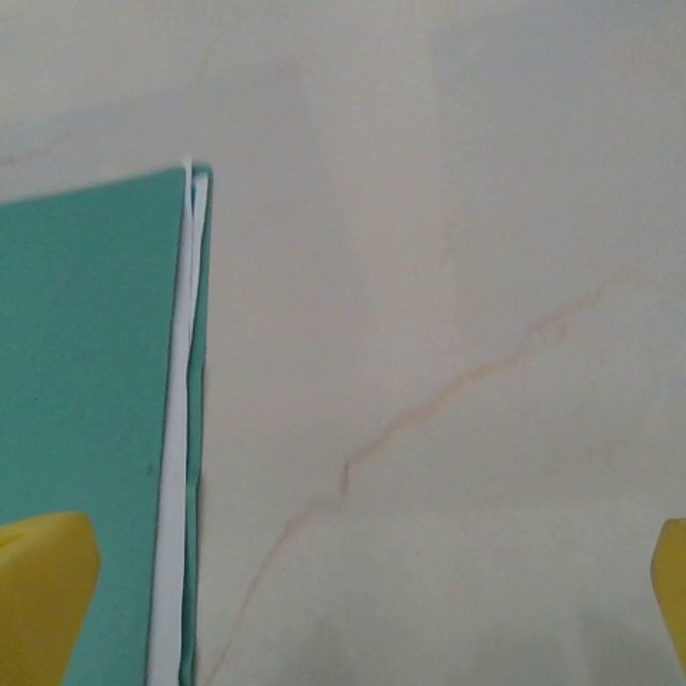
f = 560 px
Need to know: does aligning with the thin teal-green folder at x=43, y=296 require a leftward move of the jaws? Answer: yes
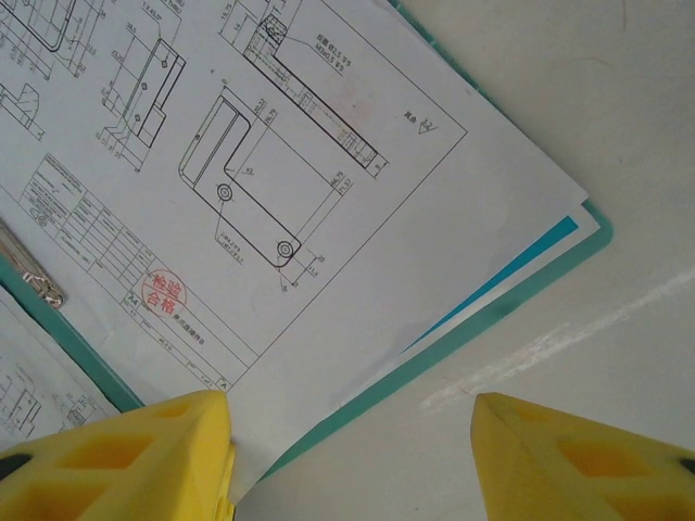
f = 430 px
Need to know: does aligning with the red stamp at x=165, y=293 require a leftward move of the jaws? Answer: yes
